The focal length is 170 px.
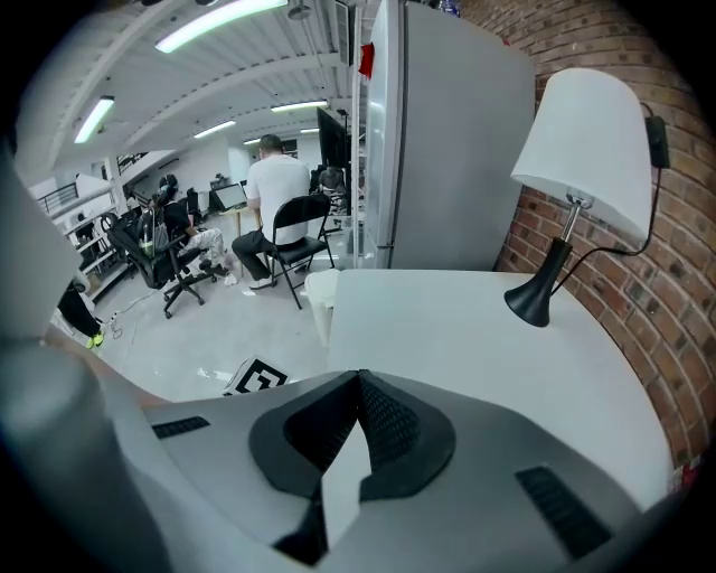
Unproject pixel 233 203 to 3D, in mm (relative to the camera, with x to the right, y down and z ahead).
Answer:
(-1096, -735, 1188)

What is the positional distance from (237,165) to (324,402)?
552.7 cm

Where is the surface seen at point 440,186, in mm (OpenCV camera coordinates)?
(241, -299, 429)

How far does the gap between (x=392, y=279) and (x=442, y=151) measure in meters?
0.411

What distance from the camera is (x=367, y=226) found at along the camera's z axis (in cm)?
74.8

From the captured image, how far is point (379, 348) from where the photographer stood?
18.7cm

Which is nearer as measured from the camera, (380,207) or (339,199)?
(380,207)

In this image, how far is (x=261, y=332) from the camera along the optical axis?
1061mm

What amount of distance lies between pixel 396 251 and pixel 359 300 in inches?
14.09

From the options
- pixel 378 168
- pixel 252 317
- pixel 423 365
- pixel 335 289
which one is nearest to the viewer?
pixel 423 365

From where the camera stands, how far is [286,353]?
0.956 m

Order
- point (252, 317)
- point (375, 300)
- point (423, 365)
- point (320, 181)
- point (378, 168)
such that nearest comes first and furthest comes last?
point (423, 365) → point (375, 300) → point (378, 168) → point (252, 317) → point (320, 181)

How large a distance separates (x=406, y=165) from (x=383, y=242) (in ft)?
0.781

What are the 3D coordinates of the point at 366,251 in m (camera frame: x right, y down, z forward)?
(0.039, -0.186, 0.861)

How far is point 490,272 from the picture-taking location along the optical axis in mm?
320

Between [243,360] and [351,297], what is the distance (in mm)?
1052

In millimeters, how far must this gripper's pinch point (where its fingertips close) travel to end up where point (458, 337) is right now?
160

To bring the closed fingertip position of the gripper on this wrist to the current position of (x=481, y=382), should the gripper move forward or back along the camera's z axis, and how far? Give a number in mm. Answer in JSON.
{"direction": "forward", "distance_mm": 38}

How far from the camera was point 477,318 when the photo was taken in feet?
0.714

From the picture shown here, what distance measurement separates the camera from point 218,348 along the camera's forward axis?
93.4 cm

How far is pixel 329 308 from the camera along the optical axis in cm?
72.7

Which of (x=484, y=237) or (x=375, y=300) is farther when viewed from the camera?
(x=484, y=237)

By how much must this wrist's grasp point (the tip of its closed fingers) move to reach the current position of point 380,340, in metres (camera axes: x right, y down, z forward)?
(0.033, 0.011, 0.089)

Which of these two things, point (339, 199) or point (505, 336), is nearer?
point (505, 336)

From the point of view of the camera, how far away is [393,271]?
1.024 feet

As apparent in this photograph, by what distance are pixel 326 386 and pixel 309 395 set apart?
0.042 feet

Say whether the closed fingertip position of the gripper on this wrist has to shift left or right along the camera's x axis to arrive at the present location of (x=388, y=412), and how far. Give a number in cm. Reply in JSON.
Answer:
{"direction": "right", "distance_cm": 2.1}
